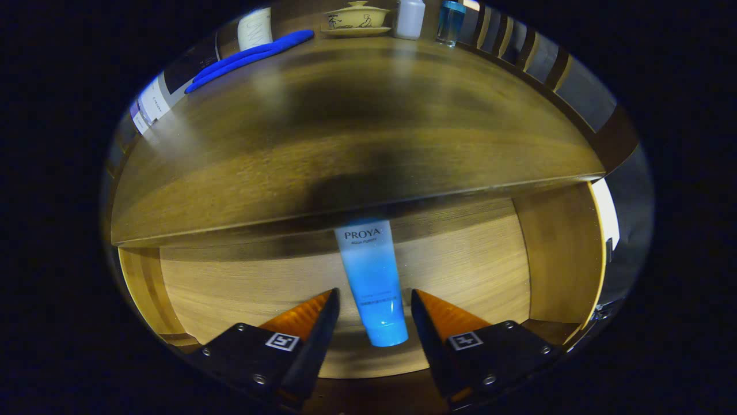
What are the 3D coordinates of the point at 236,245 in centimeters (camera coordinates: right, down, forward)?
(-13.7, 3.5, 15.1)

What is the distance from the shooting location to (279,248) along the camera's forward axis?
151 millimetres

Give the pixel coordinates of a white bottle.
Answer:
(410, 18)

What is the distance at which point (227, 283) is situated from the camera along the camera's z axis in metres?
0.139

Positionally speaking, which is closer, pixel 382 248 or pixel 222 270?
pixel 382 248

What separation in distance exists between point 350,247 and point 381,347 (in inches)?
4.68

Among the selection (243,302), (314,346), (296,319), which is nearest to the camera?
(314,346)

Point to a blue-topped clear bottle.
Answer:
(450,22)

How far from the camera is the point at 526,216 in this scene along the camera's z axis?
0.500 feet

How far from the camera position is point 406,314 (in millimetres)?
141

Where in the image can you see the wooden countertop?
(345, 132)

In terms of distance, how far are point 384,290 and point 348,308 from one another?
0.051m

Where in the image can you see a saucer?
(356, 32)

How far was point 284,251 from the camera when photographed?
151 mm

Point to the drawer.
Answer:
(553, 271)

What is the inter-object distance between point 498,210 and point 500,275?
0.078m

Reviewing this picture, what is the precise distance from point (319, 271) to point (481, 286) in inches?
5.94

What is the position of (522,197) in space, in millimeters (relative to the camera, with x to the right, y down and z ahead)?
(159, -21, 155)

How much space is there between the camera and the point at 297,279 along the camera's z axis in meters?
0.144

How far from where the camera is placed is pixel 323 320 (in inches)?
3.71

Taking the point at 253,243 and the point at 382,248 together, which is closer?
the point at 382,248

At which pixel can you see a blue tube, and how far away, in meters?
(372,282), 0.116 meters

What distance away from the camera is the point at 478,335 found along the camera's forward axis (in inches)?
2.26
